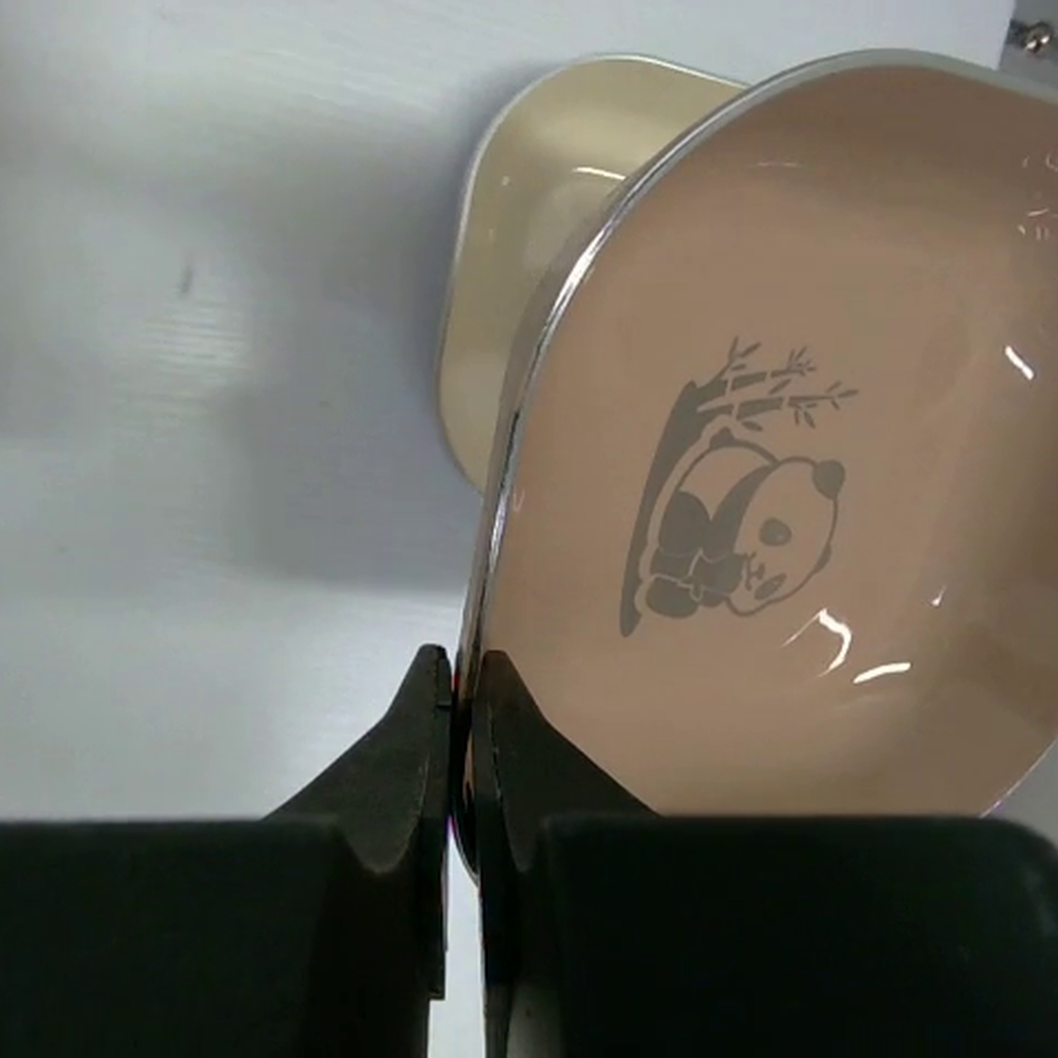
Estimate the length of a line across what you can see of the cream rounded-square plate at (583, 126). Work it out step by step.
True size: about 11.7 cm
Edge pixels: (439, 381), (645, 60)
Size in pixels = sqrt((645 - 439)^2 + (381 - 60)^2) = 381 px
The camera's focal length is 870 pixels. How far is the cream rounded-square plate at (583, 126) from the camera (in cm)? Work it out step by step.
Distance = focal length * true size / size in pixels = 870 * 11.7 / 381 = 26.7 cm
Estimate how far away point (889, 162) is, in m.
0.150
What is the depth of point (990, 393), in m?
0.187
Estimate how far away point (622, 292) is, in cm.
14.8
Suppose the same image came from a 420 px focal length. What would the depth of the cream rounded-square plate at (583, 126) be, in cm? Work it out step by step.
Distance = focal length * true size / size in pixels = 420 * 11.7 / 381 = 12.9 cm
